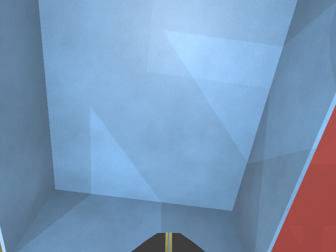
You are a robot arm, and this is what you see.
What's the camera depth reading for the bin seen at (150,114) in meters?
0.196 m.

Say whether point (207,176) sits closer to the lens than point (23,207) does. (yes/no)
No.

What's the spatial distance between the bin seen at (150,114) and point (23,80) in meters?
0.088 m.

